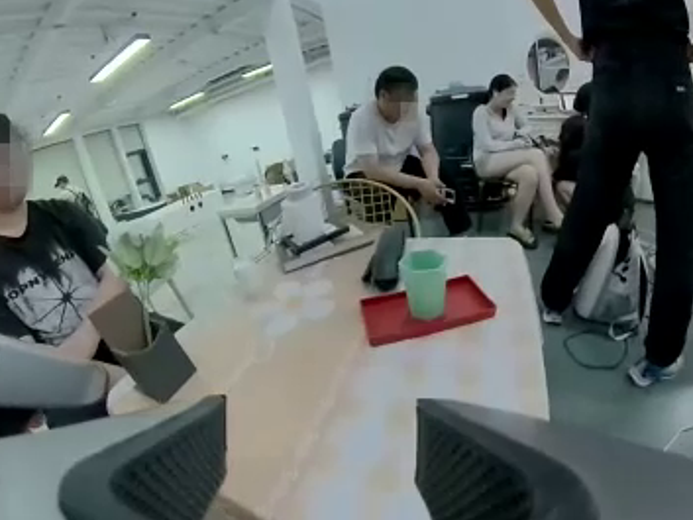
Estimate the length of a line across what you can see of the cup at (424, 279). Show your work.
Real size ~ 10.3 cm
Edge pixels: (424, 250), (424, 318)
Apparent size = 318 - 250 = 68 px
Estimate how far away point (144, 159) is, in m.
4.56
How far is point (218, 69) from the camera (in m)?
4.30
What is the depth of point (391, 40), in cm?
263.6
